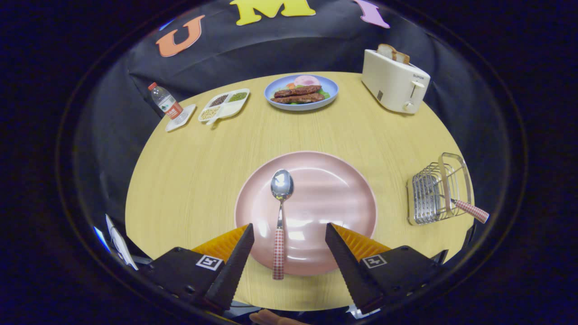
What's the spatial distance between the pink plate seen at (334, 198) and the spoon seen at (281, 212)?
[a] 3 inches [b] 2 inches
Answer: a
Distance of the toaster seen at (393, 81) from the lens?
[a] 14 inches [b] 22 inches [c] 8 inches [d] 36 inches
Answer: c
Compared with the spoon seen at (281, 212), is the point at (262, 128) closer to the camera?
[a] No [b] Yes
Answer: a
how far away is the point at (374, 254) from the camera in this shot
Roughly is fine.
Answer: 3 inches.
does the pink plate seen at (334, 198) exceed 13 inches in distance from the camera
[a] No [b] Yes
Answer: a
Which of the point at (223, 87) and the point at (395, 164) is at the front, depth-wise?
[a] the point at (223, 87) [b] the point at (395, 164)
Answer: b
